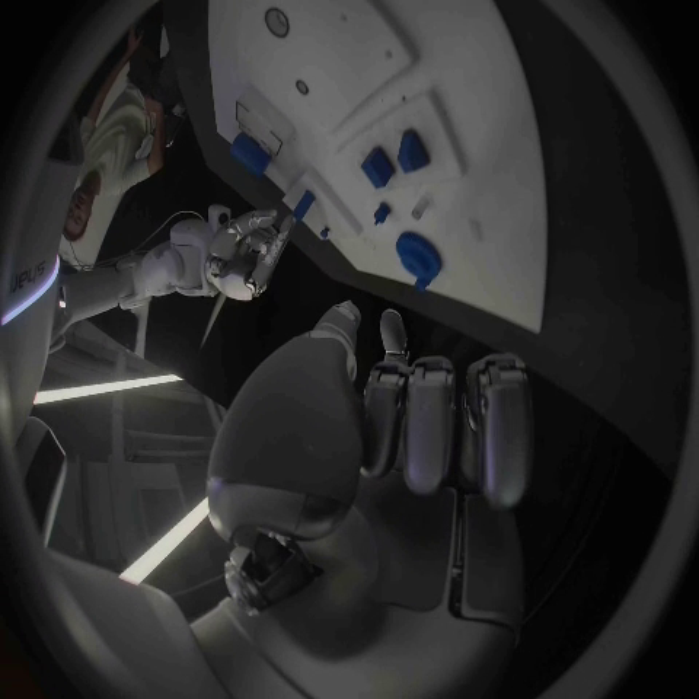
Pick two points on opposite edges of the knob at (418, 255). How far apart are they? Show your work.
True span: about 6.1 cm
Edges: (402, 233), (434, 278)
Span in pixels = sqrt((434 - 402)^2 + (278 - 233)^2) = 55 px
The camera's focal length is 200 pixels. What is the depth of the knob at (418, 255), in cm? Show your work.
Distance = focal length * true span / span in pixels = 200 * 6.1 / 55 = 22.2 cm
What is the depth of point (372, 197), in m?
0.20
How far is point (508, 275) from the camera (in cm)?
14.6
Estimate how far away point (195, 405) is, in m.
2.45
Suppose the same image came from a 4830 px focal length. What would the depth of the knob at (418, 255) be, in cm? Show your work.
Distance = focal length * true span / span in pixels = 4830 * 6.1 / 55 = 535.7 cm
